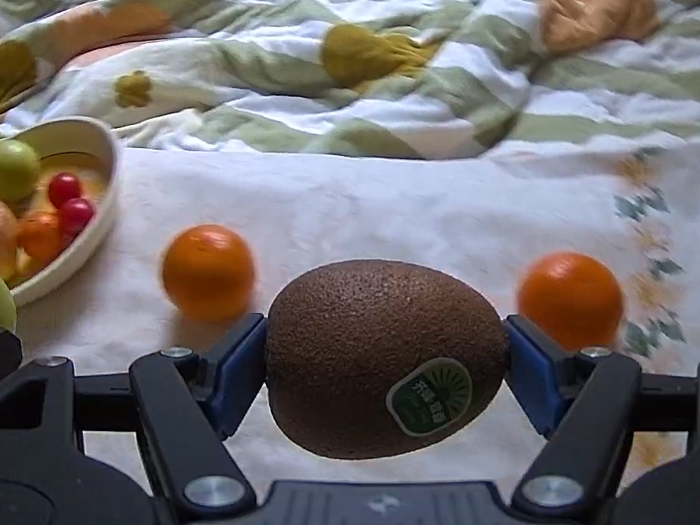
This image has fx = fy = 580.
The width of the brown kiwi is 5cm.
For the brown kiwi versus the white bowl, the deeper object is the white bowl.
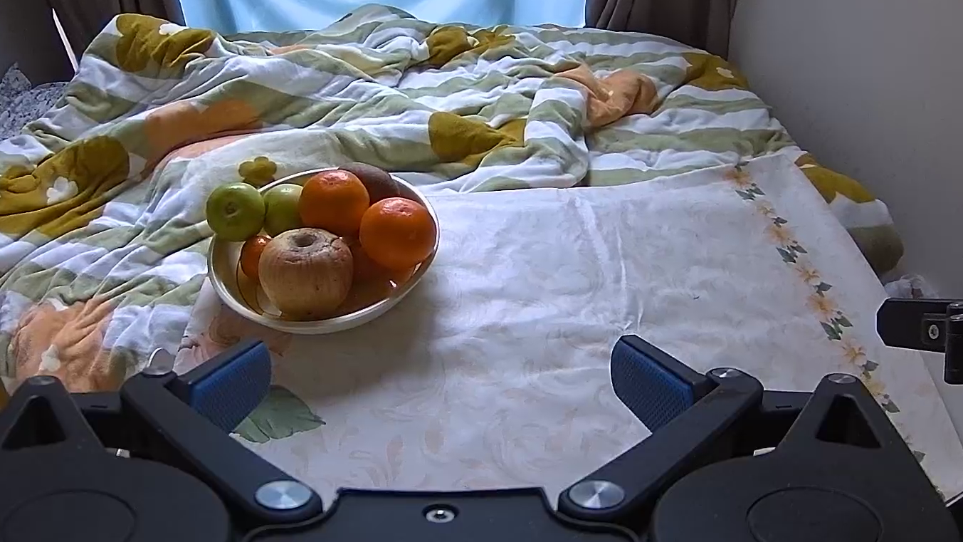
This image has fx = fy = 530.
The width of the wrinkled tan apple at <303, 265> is 7cm.
